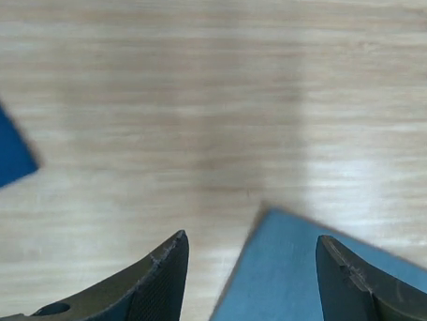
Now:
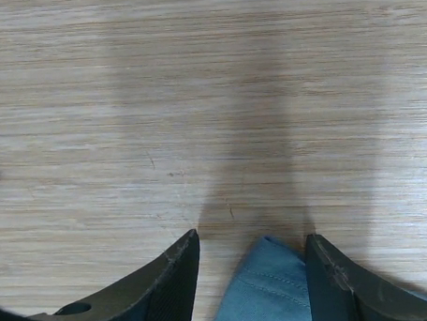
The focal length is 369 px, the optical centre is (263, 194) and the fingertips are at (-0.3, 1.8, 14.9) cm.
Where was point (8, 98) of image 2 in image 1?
[56, 94]
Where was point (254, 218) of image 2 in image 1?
[266, 198]
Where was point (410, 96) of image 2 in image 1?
[379, 104]
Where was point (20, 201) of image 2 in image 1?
[58, 186]
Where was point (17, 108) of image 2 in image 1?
[64, 103]
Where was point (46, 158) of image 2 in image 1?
[89, 147]
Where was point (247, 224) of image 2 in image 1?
[260, 204]
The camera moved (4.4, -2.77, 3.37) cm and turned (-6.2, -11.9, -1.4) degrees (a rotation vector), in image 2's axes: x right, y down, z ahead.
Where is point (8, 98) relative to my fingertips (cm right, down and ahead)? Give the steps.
In image 1: (56, 94)
Lens distortion: small
With the camera's turn undone = (56, 94) rotated by (6.2, 11.9, 1.4) degrees = (145, 57)
Parallax in x = 145 - 8 = 137 px
Pixels from centre = 145 - 263 = -118 px
Depth = (focal length · move right - pixels from centre · move ahead) / parallax = (369 · 4.4 - (-118) · 3.37) / 137 = (1623.6 - (-397.66)) / 137 = 2021.26 / 137 = 14.8 cm
Right of the camera ≈ -10.4 cm
Down from the camera ≈ -3.9 cm
Offset = (right, down, depth) - fingertips = (-10.4, -3.9, 14.8) - (-0.3, 1.8, 14.9) = (-10.1, -5.7, -0.1) cm
Between the fingers? no
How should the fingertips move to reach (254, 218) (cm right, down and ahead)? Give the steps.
In image 1: (266, 198)
Lens distortion: small
With the camera's turn undone = (266, 198) rotated by (6.2, 11.9, 1.4) degrees = (345, 158)
Parallax in x = 345 - 254 = 91 px
Pixels from centre = 345 - 263 = 82 px
Depth = (focal length · move right - pixels from centre · move ahead) / parallax = (369 · 4.4 - 82 · 3.37) / 91 = (1623.6 - 276.34) / 91 = 1347.26 / 91 = 14.8 cm
Right of the camera = (x - centre x) · depth / focal length = (254 - 263) · 14.8 / 369 = -0.4 cm
Down from the camera = (y - centre y) · depth / focal length = (218 - 194) · 14.8 / 369 = 1.0 cm
Offset = (right, down, depth) - fingertips = (-0.4, 1.0, 14.8) - (-0.3, 1.8, 14.9) = (-0.1, -0.8, -0.1) cm
Between the fingers? maybe
